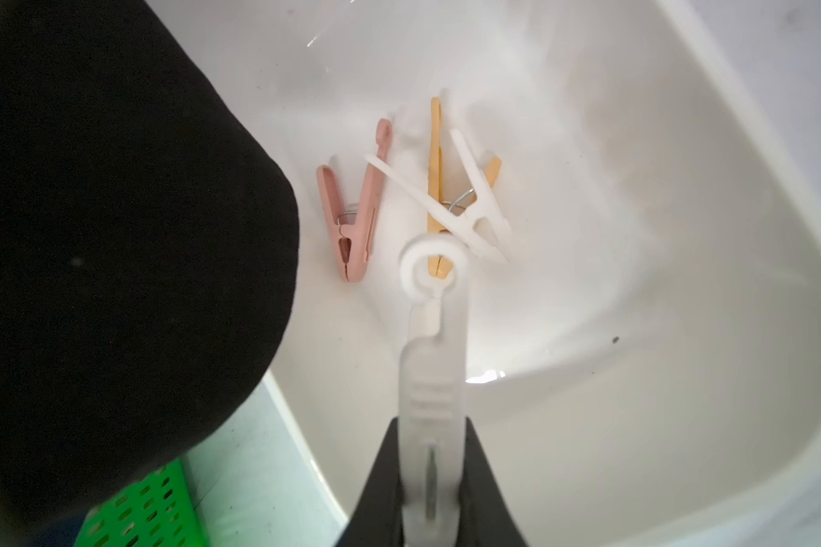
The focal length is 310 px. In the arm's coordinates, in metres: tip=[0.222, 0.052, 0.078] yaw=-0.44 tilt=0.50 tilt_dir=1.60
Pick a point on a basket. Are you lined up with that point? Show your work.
Basket: at (147, 518)
Where the gripper would land: (430, 437)
Offset right in the picture ≈ -0.180 m
Offset up in the picture ≈ -0.092 m
Picture right, in the arm's axes = (cos(yaw), sin(yaw)) = (cos(-0.44), sin(-0.44)) = (0.905, -0.426)
Picture up, in the arm's axes = (-sin(yaw), cos(yaw)) = (0.426, 0.905)
Move = offset right * picture right + offset up * picture up = -0.180 * (0.905, -0.426) + (-0.092) * (0.426, 0.905) = (-0.202, -0.007) m
Goal = tip + move = (0.222, 0.052) + (-0.202, -0.007) = (0.020, 0.045) m
Length of the move = sqrt((-0.202)^2 + (-0.007)^2) = 0.202 m
Lined up (within 0.02 m)? 0.202 >= 0.02, so no
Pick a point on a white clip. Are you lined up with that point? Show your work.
White clip: at (485, 208)
Where the gripper would land: (430, 437)
Offset right in the picture ≈ 0.012 m
Offset up in the picture ≈ 0.073 m
Picture right, in the arm's axes = (cos(yaw), sin(yaw)) = (cos(-0.44), sin(-0.44)) = (0.905, -0.426)
Picture up, in the arm's axes = (-sin(yaw), cos(yaw)) = (0.426, 0.905)
Move = offset right * picture right + offset up * picture up = 0.012 * (0.905, -0.426) + 0.073 * (0.426, 0.905) = (0.042, 0.061) m
Goal = tip + move = (0.222, 0.052) + (0.042, 0.061) = (0.264, 0.113) m
Length of the move = sqrt(0.042^2 + 0.061^2) = 0.074 m
Lined up (within 0.02 m)? 0.074 >= 0.02, so no
